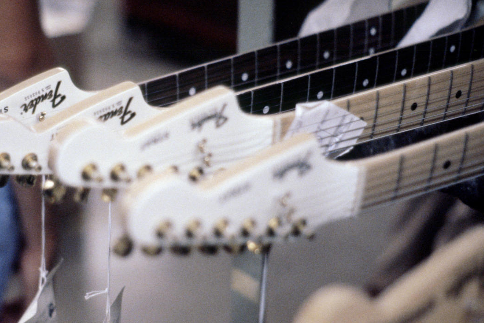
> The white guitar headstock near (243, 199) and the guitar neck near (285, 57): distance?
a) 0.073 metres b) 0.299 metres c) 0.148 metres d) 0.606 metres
b
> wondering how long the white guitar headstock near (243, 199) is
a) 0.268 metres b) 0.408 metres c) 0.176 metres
c
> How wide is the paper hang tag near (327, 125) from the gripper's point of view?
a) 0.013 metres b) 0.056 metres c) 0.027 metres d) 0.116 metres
b
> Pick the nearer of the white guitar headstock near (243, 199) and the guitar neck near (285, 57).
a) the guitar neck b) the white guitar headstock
b
